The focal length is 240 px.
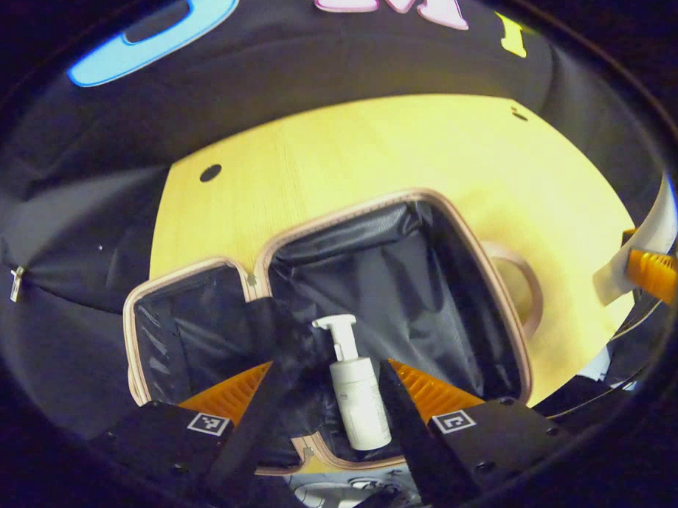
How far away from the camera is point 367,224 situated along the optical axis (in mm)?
259

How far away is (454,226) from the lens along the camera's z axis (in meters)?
0.220

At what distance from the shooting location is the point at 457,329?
21.9cm

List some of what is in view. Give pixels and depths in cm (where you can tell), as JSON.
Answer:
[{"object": "wooden table", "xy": [374, 152]}, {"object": "open suitcase", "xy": [387, 277], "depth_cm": 26.1}, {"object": "white pump bottle", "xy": [358, 403]}]

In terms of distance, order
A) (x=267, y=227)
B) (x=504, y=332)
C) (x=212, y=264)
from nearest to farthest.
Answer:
(x=504, y=332), (x=212, y=264), (x=267, y=227)

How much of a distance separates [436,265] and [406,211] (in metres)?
0.076

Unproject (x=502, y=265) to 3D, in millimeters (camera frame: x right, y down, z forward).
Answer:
(201, 14, 243)

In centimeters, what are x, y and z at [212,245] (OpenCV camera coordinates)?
(-20.3, -1.6, 34.5)

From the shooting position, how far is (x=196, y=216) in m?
0.381

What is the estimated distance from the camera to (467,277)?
0.701 feet

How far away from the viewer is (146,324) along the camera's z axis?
0.246m

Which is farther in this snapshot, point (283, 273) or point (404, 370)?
point (283, 273)

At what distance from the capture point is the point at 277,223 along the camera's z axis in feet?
1.093

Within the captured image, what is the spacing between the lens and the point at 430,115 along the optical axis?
0.367 metres

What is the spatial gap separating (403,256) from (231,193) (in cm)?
31.4

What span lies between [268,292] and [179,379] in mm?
203

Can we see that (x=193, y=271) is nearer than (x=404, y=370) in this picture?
No

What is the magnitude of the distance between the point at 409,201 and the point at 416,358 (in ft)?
0.628
